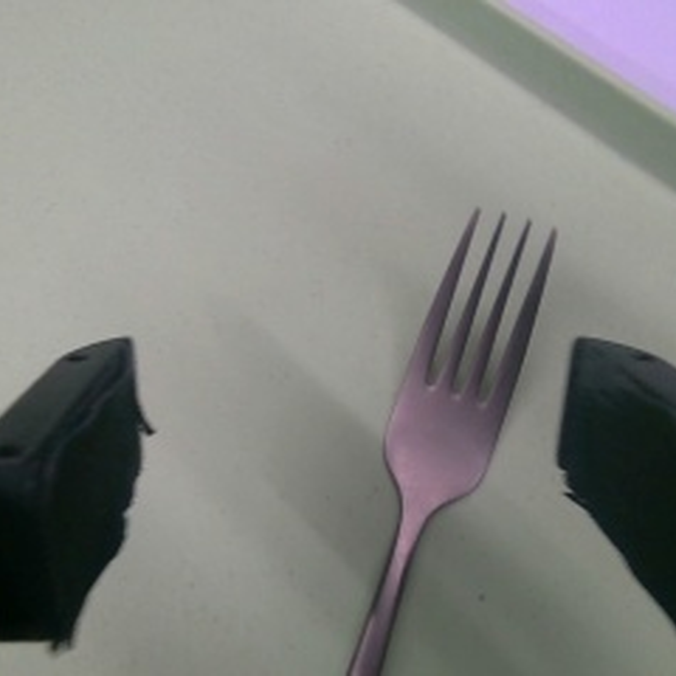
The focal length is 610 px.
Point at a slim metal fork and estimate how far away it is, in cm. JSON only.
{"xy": [446, 423], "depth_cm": 14.3}
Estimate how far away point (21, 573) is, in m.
0.066
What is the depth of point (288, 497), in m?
0.144
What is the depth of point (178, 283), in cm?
16.3
